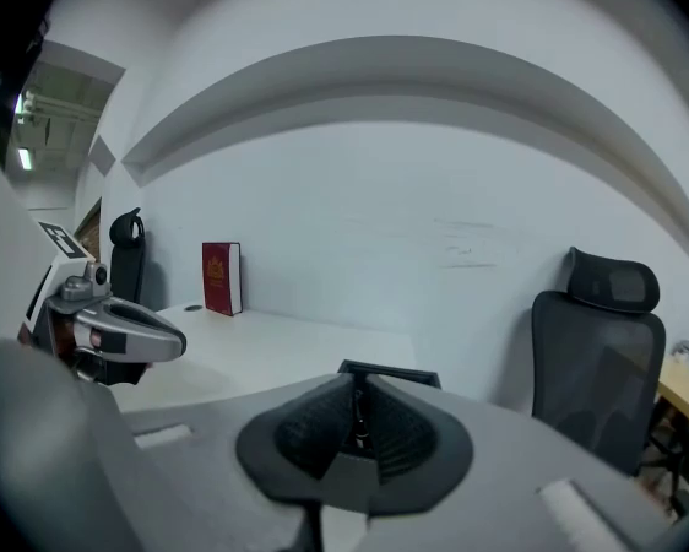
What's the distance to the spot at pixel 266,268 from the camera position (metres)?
Around 0.548 metres
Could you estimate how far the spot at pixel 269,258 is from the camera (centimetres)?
Around 54.1 centimetres
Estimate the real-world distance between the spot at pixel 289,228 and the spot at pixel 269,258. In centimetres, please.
Around 11.1 centimetres
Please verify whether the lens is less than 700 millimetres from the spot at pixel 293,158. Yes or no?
Yes
